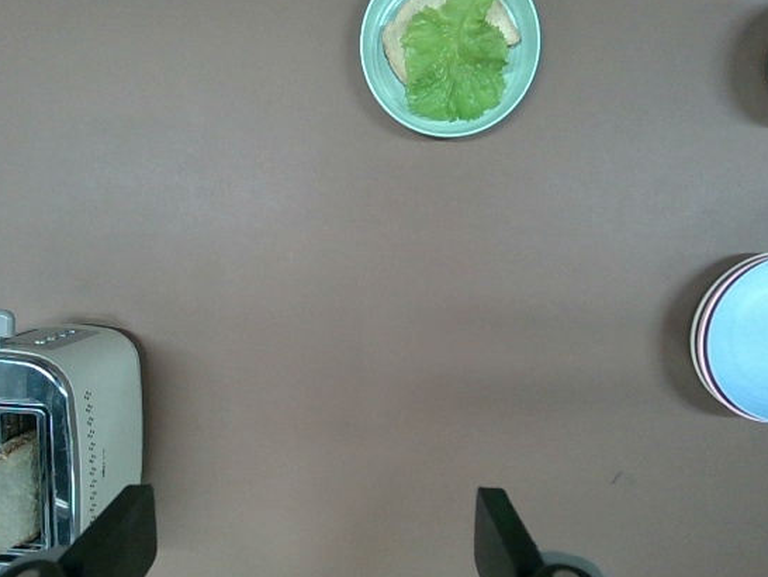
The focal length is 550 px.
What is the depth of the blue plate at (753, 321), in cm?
62.6
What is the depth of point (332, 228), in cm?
65.0
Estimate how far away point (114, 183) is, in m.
0.65
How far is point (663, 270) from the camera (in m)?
0.65
